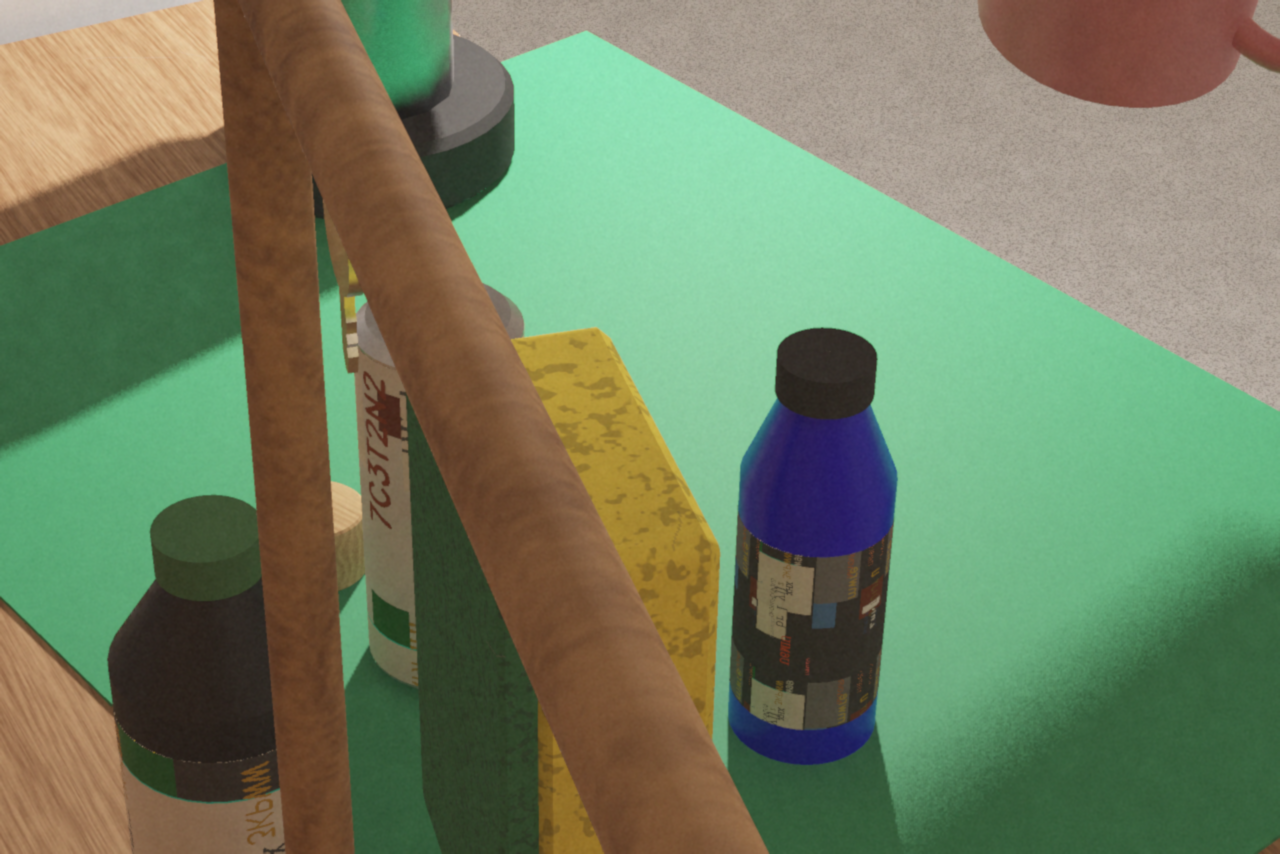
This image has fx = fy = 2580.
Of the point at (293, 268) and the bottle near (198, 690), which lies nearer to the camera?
point at (293, 268)
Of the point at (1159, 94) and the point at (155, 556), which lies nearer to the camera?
point at (155, 556)
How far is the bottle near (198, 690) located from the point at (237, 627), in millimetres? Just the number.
20
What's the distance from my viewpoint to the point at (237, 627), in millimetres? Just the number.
691
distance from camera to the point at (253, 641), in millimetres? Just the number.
694
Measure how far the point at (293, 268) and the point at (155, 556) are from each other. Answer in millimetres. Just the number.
181
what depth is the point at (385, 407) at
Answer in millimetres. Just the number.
786
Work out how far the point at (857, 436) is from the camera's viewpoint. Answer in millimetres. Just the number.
766
